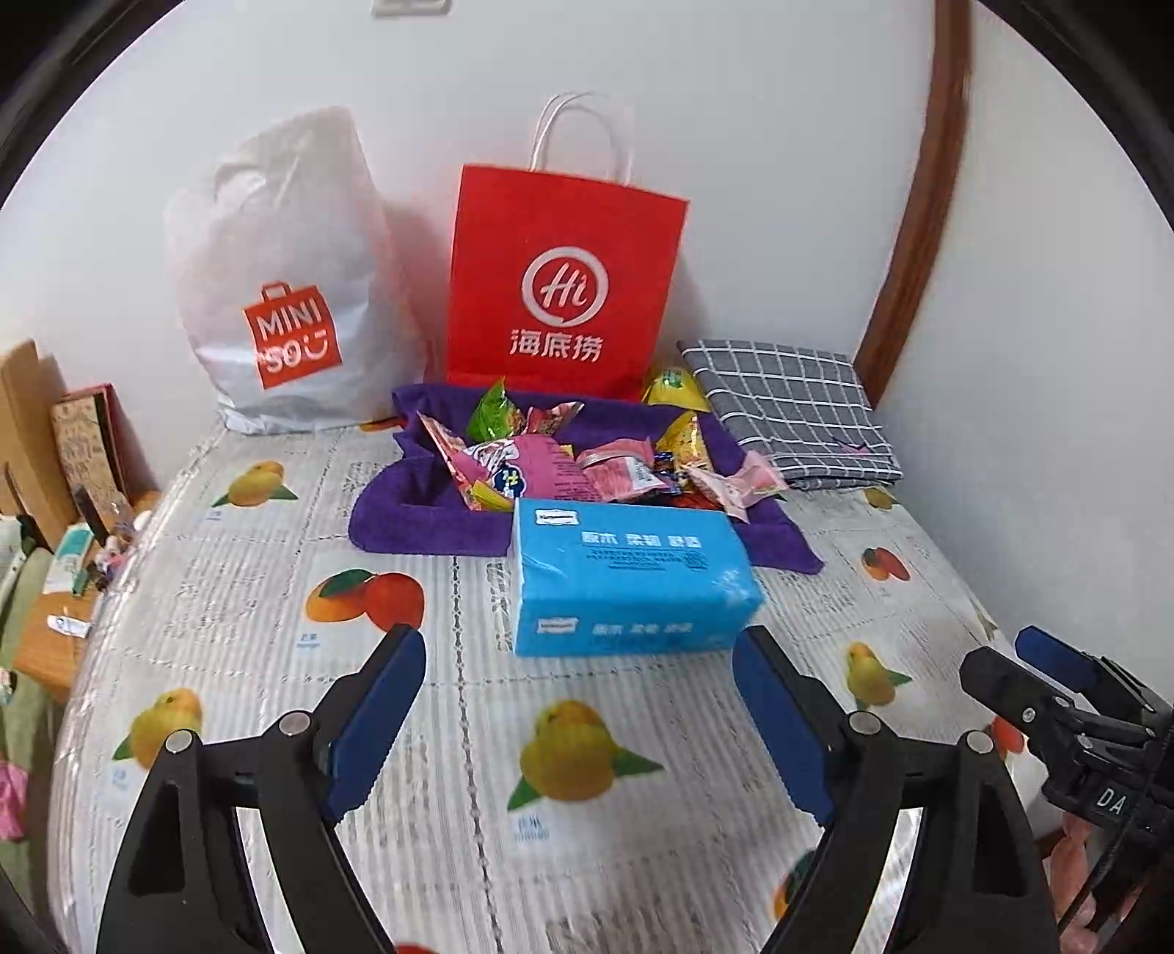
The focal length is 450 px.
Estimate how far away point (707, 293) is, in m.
0.558
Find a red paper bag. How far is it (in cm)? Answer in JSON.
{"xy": [564, 286], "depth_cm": 40.8}
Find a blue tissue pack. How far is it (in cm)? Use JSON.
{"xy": [631, 579], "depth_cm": 25.5}
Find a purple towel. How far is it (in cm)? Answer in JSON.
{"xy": [411, 514], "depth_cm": 29.9}
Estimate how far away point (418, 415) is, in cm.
37.6
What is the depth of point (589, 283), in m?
0.410
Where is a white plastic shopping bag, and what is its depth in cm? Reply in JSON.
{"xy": [293, 294], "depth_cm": 30.9}
